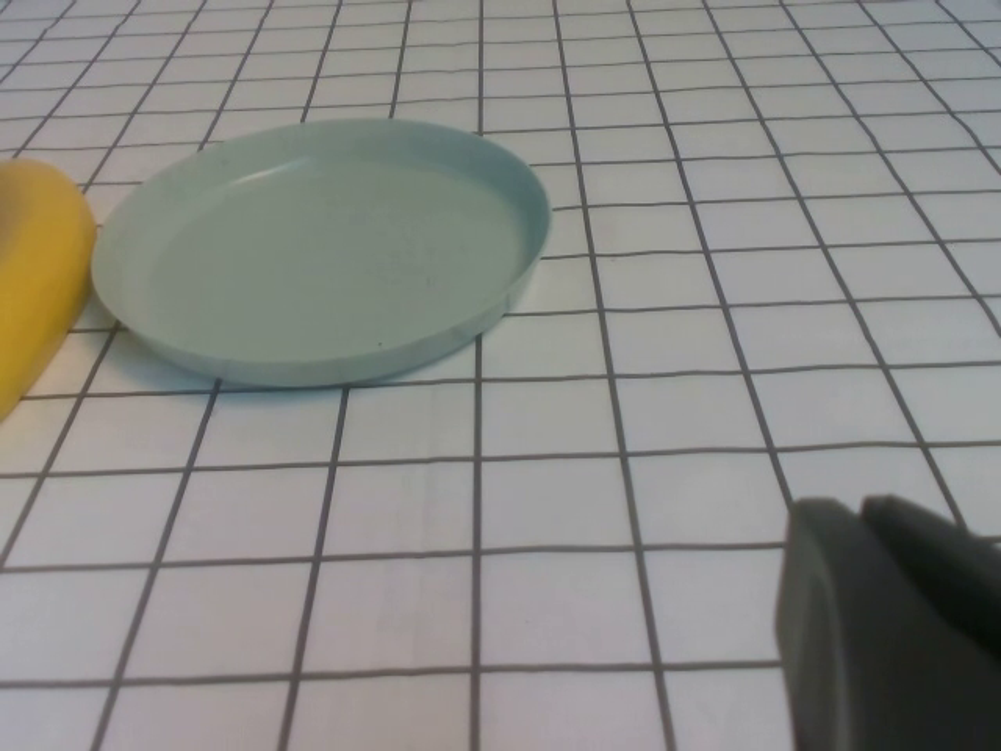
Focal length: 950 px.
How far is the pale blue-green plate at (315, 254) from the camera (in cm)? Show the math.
Real size ≈ 19.0 cm
Edge pixels: (94, 252), (540, 252)
Size in the image = 540 - 94 = 446 px
Depth = focal length * real size / size in the image = 950 * 19.0 / 446 = 40.5 cm
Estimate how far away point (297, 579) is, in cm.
29.3
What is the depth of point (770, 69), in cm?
57.0
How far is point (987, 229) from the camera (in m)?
0.42
